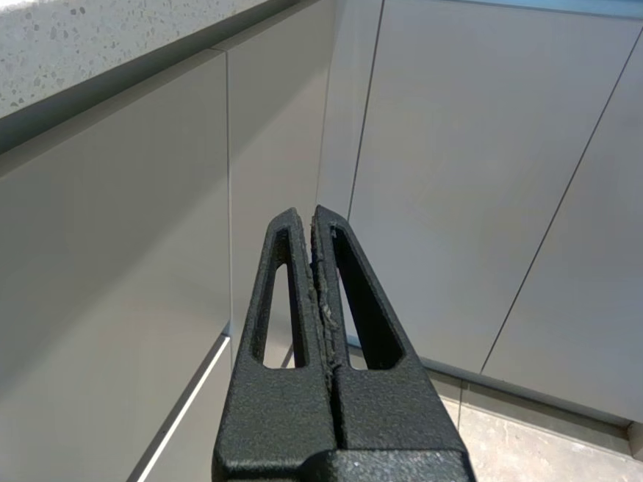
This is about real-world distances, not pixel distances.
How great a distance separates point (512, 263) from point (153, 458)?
2.164 ft

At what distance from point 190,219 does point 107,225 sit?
11.3cm

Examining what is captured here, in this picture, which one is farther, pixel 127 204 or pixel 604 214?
pixel 604 214

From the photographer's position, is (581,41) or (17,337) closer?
(17,337)

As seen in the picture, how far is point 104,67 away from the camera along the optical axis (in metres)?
0.219

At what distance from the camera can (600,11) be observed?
0.616 meters

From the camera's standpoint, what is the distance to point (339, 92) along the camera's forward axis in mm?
749

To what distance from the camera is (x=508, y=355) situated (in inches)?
38.90

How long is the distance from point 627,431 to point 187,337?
3.311 feet

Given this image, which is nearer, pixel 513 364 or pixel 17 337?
pixel 17 337

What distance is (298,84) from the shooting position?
22.61 inches

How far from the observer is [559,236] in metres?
0.801

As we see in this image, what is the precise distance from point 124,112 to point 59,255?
9.2cm

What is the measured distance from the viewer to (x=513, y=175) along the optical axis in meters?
0.764

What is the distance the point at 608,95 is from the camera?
66.6 cm

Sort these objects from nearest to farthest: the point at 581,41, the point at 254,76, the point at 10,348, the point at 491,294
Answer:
1. the point at 10,348
2. the point at 254,76
3. the point at 581,41
4. the point at 491,294

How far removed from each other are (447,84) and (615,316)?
497mm

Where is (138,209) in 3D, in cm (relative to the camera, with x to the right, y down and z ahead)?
(-12.5, -2.2, 31.2)

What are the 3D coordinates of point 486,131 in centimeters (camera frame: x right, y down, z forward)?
(23.8, -16.1, 73.3)

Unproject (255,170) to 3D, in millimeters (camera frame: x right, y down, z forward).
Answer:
(-73, -76, 509)

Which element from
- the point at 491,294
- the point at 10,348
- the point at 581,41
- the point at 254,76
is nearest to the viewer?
the point at 10,348

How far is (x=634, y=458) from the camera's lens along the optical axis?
1012 millimetres

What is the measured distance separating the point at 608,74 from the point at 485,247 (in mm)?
316
